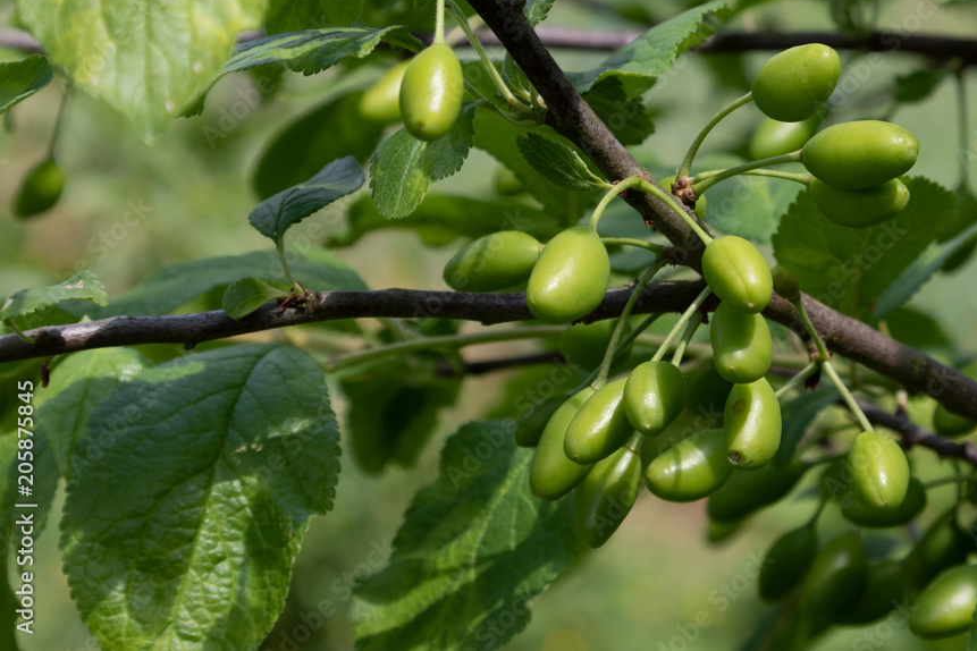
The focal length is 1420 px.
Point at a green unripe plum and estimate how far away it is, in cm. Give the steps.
Pixel: (860, 153)
Edge pixels: (800, 159), (917, 148)
Size in the image = √((917 − 800)² + (159 − 148)²) = 118 px
True size ≈ 1.5 cm
Depth = focal length × true size / size in the image = 1420 × 1.5 / 118 = 18.1 cm
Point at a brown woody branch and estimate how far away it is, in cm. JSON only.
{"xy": [959, 451], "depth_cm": 25.6}
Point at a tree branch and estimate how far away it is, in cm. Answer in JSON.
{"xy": [690, 247], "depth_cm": 20.0}
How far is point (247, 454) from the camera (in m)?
0.22
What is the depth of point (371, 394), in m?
0.33
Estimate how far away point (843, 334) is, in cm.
21.6
